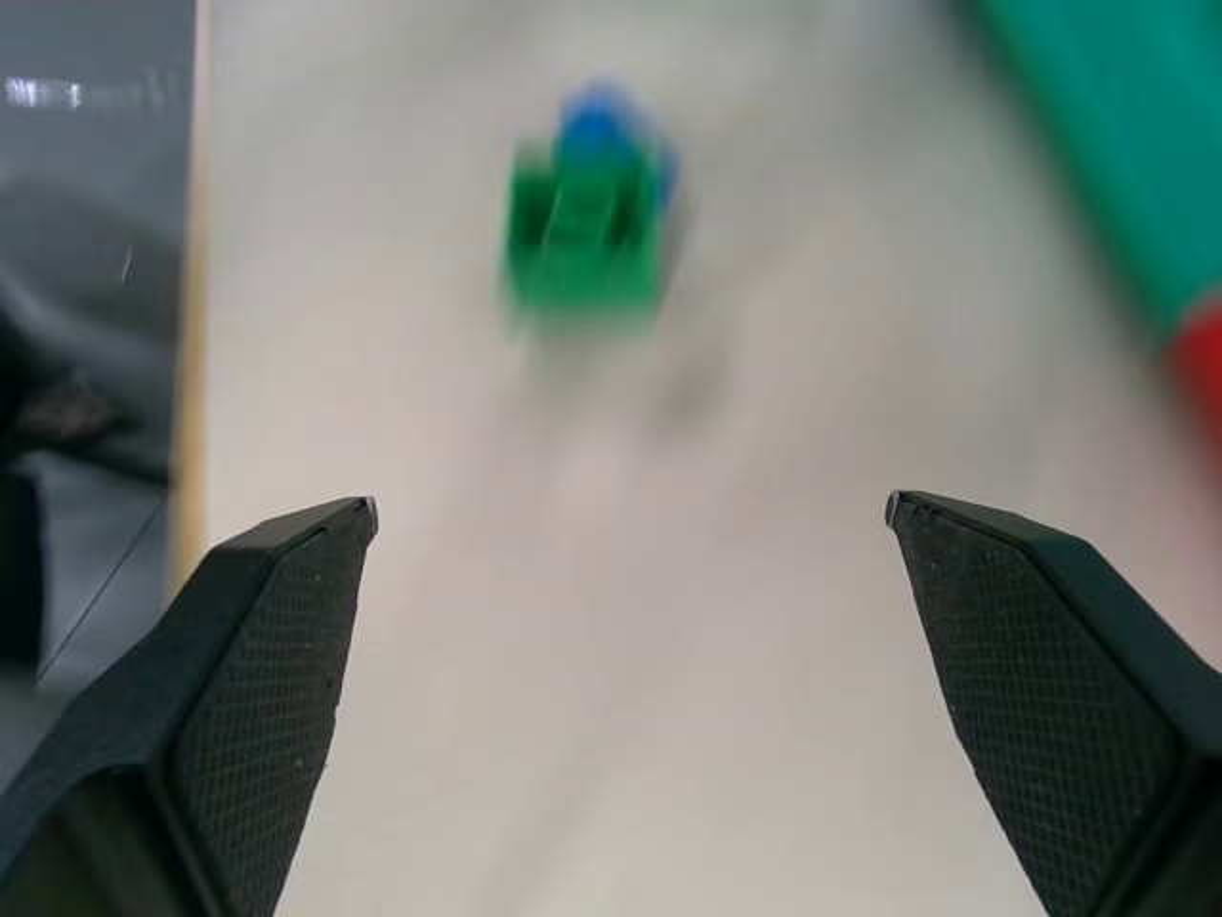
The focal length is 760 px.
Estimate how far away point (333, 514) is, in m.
0.089
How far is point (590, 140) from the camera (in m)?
0.182
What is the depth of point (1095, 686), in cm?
6.4
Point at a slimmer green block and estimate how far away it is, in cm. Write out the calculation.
Pixel: (583, 247)
Opposite edges: (508, 230), (661, 230)
Span in pixels = 661 - 508 = 153 px
True span ≈ 3.4 cm
Depth = focal length · true span / span in pixels = 760 · 3.4 / 153 = 16.9 cm
